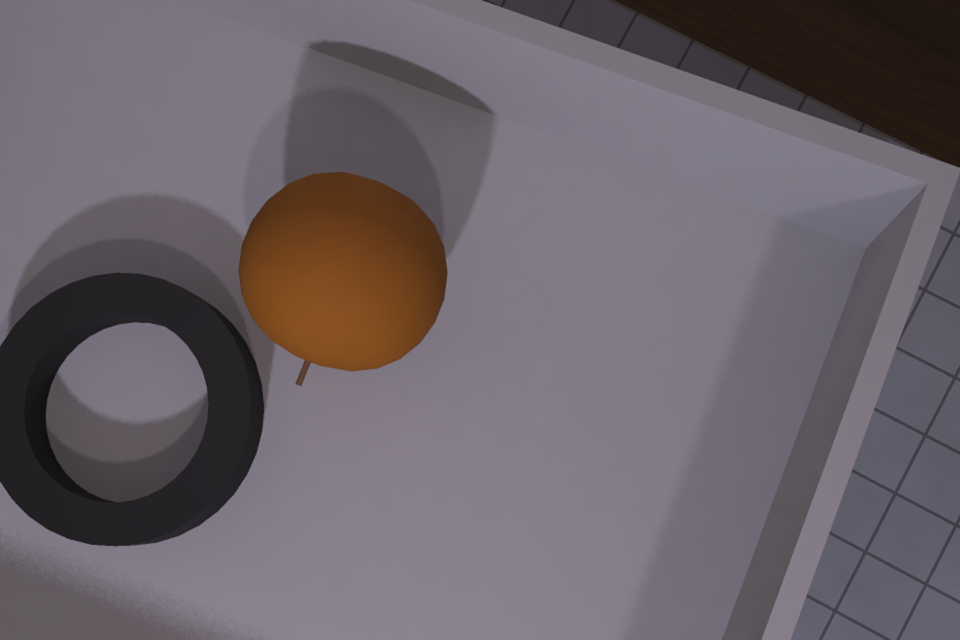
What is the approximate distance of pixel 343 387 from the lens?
24.32 inches

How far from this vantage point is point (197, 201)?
634 mm

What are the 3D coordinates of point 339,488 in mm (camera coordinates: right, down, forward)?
(-58, 69, 612)

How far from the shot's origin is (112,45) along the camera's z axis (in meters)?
0.65

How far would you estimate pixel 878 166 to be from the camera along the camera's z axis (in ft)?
1.63

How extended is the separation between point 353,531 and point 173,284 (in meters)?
0.12

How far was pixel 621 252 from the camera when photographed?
616 mm

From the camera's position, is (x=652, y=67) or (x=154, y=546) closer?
(x=652, y=67)

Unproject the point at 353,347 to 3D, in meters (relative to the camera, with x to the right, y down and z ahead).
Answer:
(-0.047, 0.010, 0.556)

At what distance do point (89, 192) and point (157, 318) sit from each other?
74mm

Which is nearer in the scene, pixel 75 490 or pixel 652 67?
pixel 652 67

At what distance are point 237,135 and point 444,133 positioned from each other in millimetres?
89

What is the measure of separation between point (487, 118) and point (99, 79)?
0.17 metres

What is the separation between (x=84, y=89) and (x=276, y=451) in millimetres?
180

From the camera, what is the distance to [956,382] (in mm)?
601

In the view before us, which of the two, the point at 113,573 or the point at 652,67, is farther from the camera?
the point at 113,573

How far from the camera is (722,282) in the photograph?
611mm

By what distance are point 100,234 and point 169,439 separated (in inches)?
3.68

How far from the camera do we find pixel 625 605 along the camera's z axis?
1.957ft

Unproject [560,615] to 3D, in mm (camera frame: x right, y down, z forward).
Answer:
(32, 119, 598)

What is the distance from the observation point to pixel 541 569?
1.972 feet
